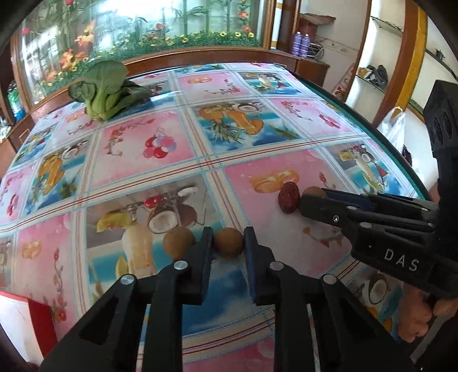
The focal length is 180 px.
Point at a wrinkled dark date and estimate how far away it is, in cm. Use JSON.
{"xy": [288, 197], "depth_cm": 13.3}
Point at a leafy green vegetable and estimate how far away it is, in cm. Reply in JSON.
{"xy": [107, 93], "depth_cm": 19.7}
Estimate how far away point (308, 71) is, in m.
1.020
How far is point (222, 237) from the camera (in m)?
0.104
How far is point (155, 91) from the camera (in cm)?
28.3
